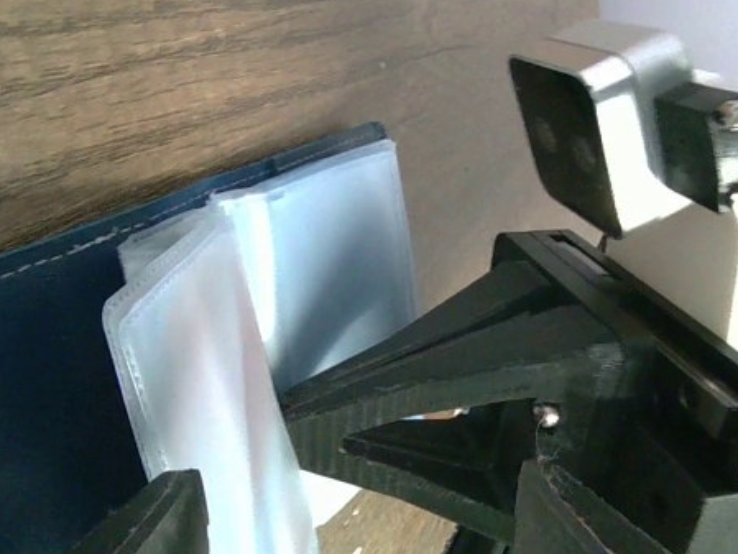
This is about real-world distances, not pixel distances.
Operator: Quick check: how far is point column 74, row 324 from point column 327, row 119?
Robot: 0.104 meters
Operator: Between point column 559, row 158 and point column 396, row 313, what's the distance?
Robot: 0.072 meters
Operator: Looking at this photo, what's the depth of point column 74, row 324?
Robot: 0.116 meters
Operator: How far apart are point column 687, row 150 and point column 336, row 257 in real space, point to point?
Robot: 0.089 meters
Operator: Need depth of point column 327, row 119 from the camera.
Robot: 0.194 meters
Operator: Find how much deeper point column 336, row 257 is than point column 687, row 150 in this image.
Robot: 0.047 meters
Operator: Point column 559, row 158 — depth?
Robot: 0.158 meters
